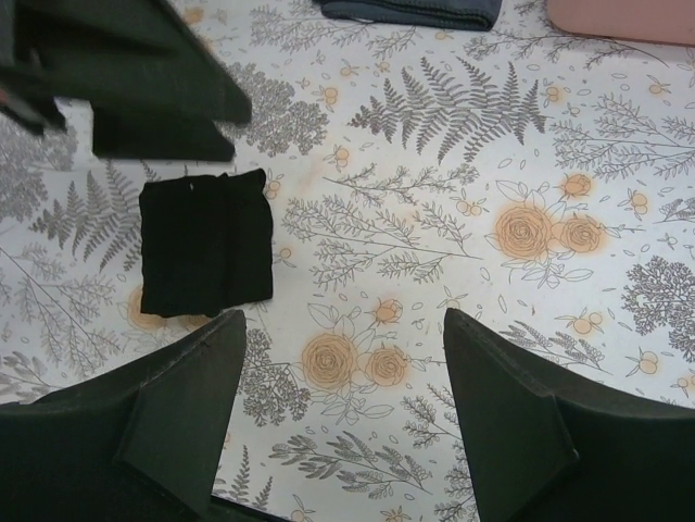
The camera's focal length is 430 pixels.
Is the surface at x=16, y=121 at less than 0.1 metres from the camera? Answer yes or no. No.
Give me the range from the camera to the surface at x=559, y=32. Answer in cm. 36 centimetres, roughly.
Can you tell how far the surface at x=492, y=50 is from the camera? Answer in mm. Estimated at 359 millimetres.
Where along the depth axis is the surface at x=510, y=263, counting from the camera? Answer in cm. I'd estimate 31 centimetres.
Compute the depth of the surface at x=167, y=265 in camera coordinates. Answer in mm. 321 millimetres or so.
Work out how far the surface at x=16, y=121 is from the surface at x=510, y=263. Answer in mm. roughly 297 millimetres
